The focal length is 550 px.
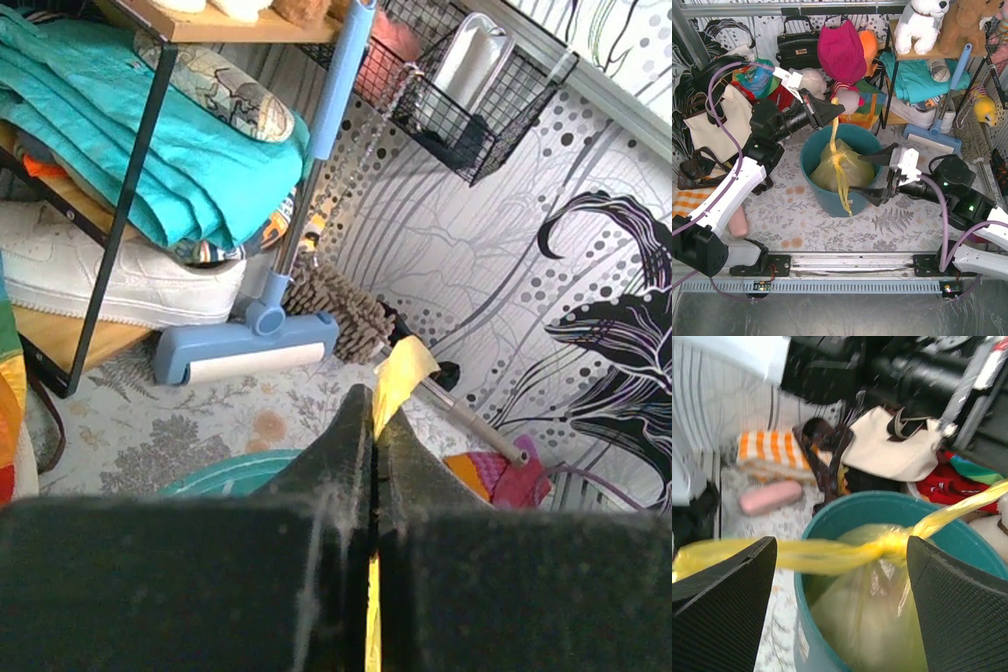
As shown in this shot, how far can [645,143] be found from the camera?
24.71 inches

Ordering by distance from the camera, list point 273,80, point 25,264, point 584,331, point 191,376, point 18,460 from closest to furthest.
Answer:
point 18,460
point 25,264
point 191,376
point 584,331
point 273,80

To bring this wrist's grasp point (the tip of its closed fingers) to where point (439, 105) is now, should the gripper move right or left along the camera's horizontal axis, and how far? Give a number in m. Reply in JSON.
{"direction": "right", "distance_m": 0.101}

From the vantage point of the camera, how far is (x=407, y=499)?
7.6 cm

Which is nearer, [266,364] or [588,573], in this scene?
[588,573]

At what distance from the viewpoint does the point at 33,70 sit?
0.425 metres

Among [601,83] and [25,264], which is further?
[601,83]

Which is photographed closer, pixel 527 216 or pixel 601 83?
pixel 601 83

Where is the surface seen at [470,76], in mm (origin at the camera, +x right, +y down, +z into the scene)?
(142, -275, 567)

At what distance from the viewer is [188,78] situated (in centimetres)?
50.0

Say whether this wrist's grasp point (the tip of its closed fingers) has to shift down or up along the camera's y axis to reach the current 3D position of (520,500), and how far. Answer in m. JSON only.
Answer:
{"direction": "down", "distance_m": 0.209}

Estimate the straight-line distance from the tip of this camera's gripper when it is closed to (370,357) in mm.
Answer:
644

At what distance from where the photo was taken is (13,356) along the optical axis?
19.69 inches

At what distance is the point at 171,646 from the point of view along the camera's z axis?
1.18 inches

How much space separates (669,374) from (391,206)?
47.2 cm

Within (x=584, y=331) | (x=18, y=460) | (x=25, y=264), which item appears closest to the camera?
(x=18, y=460)

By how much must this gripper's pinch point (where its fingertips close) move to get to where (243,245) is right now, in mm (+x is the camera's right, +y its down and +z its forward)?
(-91, -98, 346)

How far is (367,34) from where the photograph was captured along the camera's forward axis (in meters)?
0.485

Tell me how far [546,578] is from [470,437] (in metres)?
0.789

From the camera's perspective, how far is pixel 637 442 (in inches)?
30.68

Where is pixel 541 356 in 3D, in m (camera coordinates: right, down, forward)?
(0.313, 0.031, 0.807)

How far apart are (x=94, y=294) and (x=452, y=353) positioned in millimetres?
579

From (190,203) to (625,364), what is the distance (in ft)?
2.061

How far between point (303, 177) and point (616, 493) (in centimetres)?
69.4

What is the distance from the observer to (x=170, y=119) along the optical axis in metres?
0.450

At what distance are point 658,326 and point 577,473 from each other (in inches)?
10.79

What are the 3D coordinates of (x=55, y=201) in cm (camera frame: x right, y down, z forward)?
(-21.6, -10.4, 43.7)
